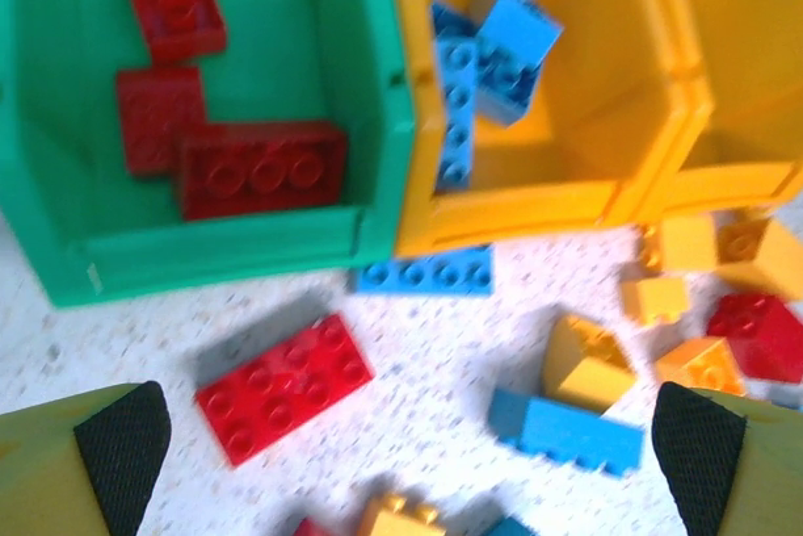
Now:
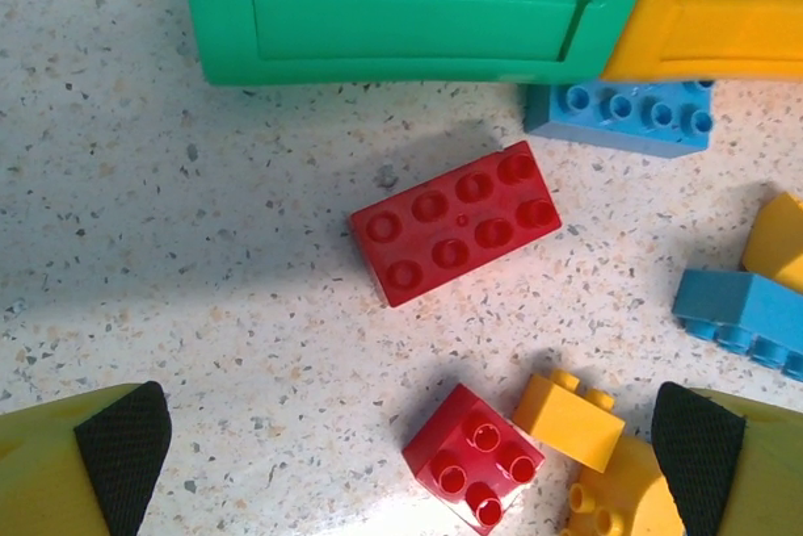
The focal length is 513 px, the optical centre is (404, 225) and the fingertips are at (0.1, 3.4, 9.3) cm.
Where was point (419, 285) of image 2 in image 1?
[257, 443]
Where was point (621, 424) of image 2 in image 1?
[441, 534]
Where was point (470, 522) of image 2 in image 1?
out of view
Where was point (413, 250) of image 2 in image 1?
[250, 414]
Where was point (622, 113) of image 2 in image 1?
[417, 279]
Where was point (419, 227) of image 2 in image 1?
[254, 395]
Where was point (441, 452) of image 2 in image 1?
out of view
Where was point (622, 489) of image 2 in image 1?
out of view
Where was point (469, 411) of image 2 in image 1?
out of view
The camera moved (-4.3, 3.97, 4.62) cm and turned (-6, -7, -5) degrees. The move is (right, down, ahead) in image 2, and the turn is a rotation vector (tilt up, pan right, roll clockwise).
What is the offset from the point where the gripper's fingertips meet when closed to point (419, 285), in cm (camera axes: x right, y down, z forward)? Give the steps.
Match in image 1: (257, 443)
Lens distortion: small
Without the rotation = (257, 443) rotated by (6, 7, 5) degrees = (312, 367)
Disparity in x = 312 - 419 = -107 px
Pixels from centre = 312 - 404 = -92 px
Depth = (focal length * move right - pixels from centre * move ahead) / disparity = (513 * (-4.3) - (-92) * 4.62) / (-107) = (-2205.9 - (-425.04)) / (-107) = -1780.86 / (-107) = 16.6 cm
Right of the camera = (x - centre x) * depth / focal length = (419 - 404) * 16.6 / 513 = 0.5 cm
Down from the camera = (y - centre y) * depth / focal length = (285 - 225) * 16.6 / 513 = 1.9 cm
From the fingertips = (right, down, depth) - fingertips = (0.5, 1.9, 16.6) - (0.1, 3.4, 9.3) = (0.4, -1.5, 7.3) cm
Between the fingers? no
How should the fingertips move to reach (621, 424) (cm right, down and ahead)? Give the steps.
Match in image 1: (441, 534)
Lens distortion: small
Without the rotation = (441, 534) rotated by (6, 7, 5) degrees = (477, 473)
Disparity in x = 477 - 621 = -144 px
Pixels from centre = 477 - 404 = 73 px
Depth = (focal length * move right - pixels from centre * move ahead) / disparity = (513 * (-4.3) - 73 * 4.62) / (-144) = (-2205.9 - 337.26) / (-144) = -2543.16 / (-144) = 17.7 cm
Right of the camera ~ 7.6 cm
Down from the camera ~ 7.0 cm
From the fingertips = (right, down, depth) - fingertips = (7.6, 7.0, 17.7) - (0.1, 3.4, 9.3) = (7.5, 3.6, 8.4) cm
Between the fingers? no
